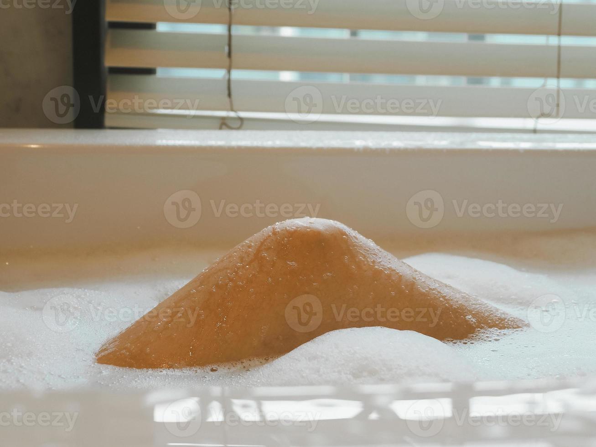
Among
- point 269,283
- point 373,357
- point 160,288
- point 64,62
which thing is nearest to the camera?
point 373,357

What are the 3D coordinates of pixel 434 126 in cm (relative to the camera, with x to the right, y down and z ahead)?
(38, -27, 162)

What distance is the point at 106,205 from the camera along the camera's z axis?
110 cm

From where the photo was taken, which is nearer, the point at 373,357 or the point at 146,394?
the point at 146,394

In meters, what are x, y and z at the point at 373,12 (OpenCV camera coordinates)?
(0.20, -0.55, 1.52)

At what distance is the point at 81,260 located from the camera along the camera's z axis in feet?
3.62

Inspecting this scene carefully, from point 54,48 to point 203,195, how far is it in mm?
665

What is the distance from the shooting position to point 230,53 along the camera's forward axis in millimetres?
1529

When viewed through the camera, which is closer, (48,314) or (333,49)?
(48,314)

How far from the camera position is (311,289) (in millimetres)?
678

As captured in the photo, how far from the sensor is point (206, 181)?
3.64ft

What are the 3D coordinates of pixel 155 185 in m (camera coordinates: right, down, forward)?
(-0.27, -0.07, 1.10)

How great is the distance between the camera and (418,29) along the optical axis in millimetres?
1538

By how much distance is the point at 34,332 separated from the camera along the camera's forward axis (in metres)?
0.70

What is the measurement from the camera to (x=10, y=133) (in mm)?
1174

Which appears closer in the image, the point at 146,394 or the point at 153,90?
the point at 146,394

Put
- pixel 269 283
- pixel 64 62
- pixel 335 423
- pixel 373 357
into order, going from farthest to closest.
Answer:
pixel 64 62 → pixel 269 283 → pixel 373 357 → pixel 335 423

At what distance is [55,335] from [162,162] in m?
0.45

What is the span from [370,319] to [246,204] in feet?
1.64

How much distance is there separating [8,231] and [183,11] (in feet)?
2.38

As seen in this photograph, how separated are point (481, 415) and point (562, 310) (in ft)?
2.06

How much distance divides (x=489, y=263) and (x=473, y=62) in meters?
0.73

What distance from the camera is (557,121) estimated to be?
1.62 metres
